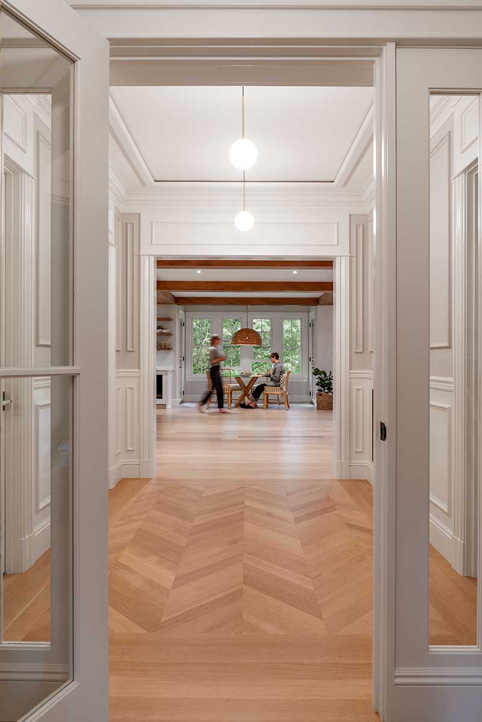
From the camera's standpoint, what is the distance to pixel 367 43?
1.42m

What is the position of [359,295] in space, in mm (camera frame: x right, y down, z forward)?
(1193, -665, 4348)

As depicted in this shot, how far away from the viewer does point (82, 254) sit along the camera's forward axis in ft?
4.12

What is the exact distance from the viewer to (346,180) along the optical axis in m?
4.02

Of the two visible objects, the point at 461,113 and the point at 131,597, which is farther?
the point at 131,597

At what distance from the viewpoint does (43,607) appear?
1.21 metres

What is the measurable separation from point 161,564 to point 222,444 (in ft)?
11.0

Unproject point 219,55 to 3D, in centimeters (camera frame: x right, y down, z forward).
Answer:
(-7, -103, 145)

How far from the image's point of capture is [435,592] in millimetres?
1414

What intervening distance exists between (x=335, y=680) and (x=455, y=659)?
0.45 meters

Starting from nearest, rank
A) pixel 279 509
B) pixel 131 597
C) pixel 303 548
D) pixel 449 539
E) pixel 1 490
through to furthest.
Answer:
1. pixel 1 490
2. pixel 449 539
3. pixel 131 597
4. pixel 303 548
5. pixel 279 509

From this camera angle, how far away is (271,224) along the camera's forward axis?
437cm

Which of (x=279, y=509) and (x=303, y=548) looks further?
(x=279, y=509)

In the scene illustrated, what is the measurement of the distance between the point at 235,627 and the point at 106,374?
4.37ft

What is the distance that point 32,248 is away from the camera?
1.18 m

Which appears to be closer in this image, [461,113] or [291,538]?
[461,113]

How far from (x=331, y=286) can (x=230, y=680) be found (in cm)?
866

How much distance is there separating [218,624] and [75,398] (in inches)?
52.3

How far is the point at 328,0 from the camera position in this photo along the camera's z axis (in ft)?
4.55

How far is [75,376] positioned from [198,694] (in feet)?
3.97

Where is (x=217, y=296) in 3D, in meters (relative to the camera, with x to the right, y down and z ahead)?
(-0.63, -1.72, 11.43)

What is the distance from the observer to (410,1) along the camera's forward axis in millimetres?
1390

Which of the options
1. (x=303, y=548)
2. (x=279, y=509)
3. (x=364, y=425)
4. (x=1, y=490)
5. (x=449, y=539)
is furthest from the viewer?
(x=364, y=425)
